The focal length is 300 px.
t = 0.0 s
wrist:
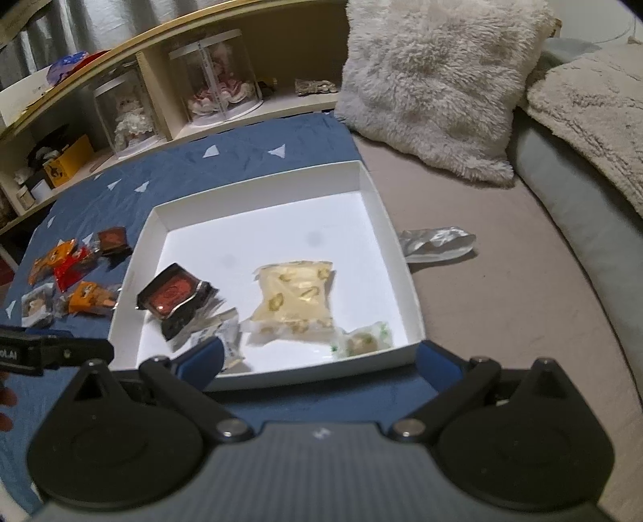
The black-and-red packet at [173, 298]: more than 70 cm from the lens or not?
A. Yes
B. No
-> B.
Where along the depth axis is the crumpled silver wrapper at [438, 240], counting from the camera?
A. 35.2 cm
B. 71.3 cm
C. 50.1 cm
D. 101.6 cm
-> A.
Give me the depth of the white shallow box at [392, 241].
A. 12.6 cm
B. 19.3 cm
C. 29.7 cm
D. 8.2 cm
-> C.
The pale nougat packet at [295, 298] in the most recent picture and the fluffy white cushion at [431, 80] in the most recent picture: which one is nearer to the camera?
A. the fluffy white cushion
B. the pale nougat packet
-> B.
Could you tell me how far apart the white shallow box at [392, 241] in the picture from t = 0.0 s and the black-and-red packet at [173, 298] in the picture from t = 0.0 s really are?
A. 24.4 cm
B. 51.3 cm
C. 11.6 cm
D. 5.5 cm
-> A.
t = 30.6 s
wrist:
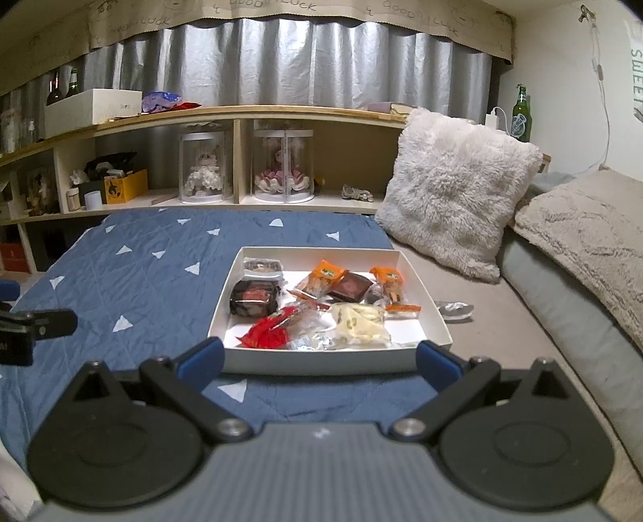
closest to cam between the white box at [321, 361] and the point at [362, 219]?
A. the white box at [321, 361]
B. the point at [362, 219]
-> A.
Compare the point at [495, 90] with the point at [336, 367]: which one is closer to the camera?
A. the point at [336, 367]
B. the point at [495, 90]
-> A.
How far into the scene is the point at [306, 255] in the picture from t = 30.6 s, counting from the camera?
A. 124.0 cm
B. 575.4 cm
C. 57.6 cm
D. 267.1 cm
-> C.
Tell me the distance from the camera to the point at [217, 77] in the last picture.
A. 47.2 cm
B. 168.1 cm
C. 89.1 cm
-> C.
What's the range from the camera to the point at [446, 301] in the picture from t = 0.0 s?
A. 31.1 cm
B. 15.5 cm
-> A.
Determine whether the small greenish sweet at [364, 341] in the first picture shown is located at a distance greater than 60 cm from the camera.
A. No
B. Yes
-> A.
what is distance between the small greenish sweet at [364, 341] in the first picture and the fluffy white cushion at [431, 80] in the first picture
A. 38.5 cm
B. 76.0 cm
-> A.
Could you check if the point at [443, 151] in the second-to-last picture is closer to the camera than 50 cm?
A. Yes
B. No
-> A.
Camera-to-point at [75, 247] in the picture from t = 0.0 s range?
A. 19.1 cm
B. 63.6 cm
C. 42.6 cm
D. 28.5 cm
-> C.
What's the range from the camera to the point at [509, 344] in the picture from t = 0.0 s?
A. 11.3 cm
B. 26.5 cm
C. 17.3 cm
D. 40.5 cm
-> B.
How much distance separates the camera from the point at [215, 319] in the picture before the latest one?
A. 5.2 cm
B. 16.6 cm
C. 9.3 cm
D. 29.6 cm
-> D.
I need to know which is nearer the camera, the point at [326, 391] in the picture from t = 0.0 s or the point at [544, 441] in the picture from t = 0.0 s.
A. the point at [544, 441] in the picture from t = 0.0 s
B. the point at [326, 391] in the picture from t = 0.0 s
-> A.
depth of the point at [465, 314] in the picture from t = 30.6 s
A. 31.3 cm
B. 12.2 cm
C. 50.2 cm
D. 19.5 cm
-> C.
